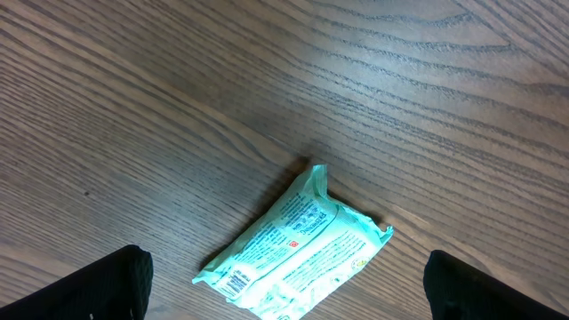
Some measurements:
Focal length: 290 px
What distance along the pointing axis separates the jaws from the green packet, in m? About 0.068 meters
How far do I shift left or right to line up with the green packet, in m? 0.017 meters to the right
